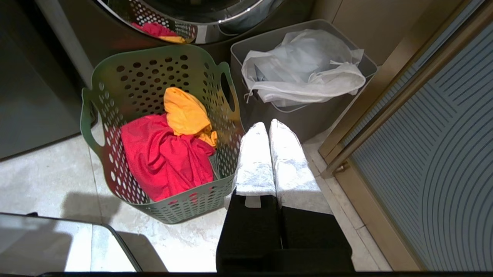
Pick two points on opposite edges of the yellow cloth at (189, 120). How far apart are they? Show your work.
Actual size: about 10.8 cm
Endpoints: (185, 134), (196, 98)
Apparent size = sqrt((196 - 185)^2 + (134 - 98)^2) = 38 px
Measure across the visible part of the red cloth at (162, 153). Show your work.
Actual size: about 19.1 cm
Endpoints: (129, 166), (201, 140)
Apparent size = sqrt((201 - 129)^2 + (166 - 140)^2) = 77 px
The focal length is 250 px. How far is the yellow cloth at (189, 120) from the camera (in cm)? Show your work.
Depth = focal length * actual size / apparent size = 250 * 10.8 / 38 = 71.1 cm
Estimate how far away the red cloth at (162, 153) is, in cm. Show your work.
Depth = focal length * actual size / apparent size = 250 * 19.1 / 77 = 62.0 cm
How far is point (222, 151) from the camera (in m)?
0.705
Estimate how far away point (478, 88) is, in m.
0.411
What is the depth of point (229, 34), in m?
0.650
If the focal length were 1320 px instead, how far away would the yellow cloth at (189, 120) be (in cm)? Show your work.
Depth = focal length * actual size / apparent size = 1320 * 10.8 / 38 = 375.2 cm
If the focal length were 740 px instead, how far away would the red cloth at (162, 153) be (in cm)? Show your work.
Depth = focal length * actual size / apparent size = 740 * 19.1 / 77 = 183.6 cm
